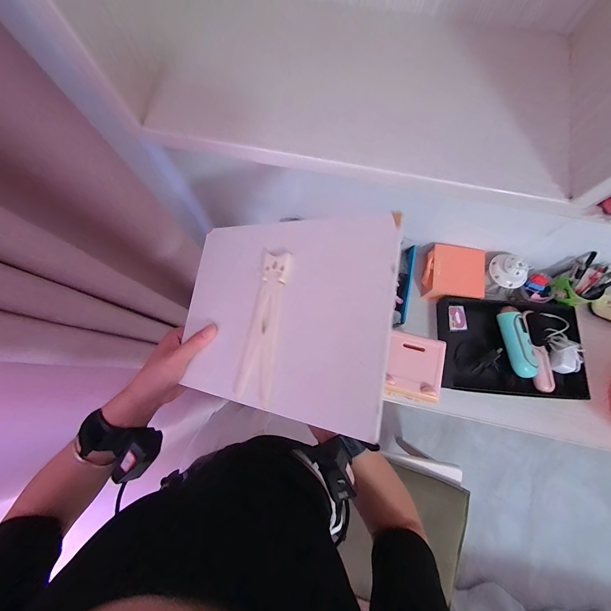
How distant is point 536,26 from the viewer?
27.7 cm

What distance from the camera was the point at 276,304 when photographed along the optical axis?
0.277 m

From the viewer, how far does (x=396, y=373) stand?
498mm

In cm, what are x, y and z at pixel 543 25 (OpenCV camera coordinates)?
(23.9, -28.1, 27.5)

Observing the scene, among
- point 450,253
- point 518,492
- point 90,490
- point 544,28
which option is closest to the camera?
point 544,28

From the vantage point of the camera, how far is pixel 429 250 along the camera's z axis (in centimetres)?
70.3

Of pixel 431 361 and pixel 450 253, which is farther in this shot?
pixel 450 253

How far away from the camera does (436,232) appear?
673 mm

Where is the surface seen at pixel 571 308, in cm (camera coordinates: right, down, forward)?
(64.2, 0.7, 66.3)

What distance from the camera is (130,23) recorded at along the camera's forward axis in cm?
22.3

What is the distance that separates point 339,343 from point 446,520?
0.949 meters

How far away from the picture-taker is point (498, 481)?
1.239 metres

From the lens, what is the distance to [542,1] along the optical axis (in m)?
0.261

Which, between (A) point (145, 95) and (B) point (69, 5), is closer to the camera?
(B) point (69, 5)

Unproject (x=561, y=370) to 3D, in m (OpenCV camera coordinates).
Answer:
(0.572, 0.146, 0.614)

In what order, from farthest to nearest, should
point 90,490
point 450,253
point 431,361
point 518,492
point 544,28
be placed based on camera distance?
1. point 518,492
2. point 450,253
3. point 431,361
4. point 90,490
5. point 544,28

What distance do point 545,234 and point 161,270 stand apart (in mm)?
802

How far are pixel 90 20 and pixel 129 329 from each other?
351 millimetres

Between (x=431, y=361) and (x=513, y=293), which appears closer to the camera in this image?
(x=431, y=361)

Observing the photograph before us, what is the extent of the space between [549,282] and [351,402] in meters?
0.737

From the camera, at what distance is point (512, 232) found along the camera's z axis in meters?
0.610

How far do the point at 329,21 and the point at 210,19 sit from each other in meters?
0.131

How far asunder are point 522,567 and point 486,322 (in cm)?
130.5
